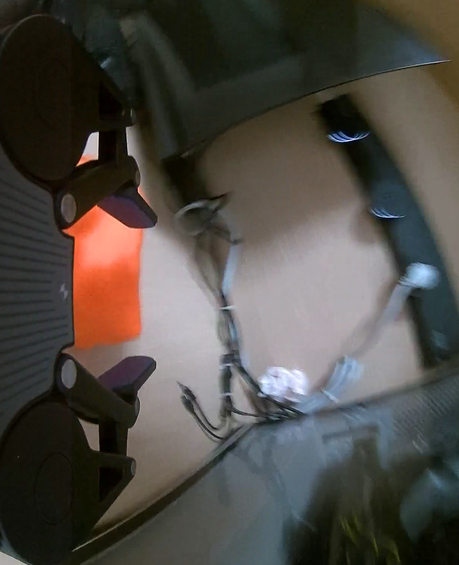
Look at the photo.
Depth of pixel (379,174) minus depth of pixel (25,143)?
34.1 centimetres
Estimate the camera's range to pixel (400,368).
37.0 centimetres
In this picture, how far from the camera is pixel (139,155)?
44.9 centimetres
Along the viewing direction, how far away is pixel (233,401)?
40.6 centimetres
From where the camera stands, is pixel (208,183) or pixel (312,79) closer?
pixel (312,79)
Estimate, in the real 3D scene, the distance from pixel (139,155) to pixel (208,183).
14.7 centimetres
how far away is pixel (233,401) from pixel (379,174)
42.4 centimetres
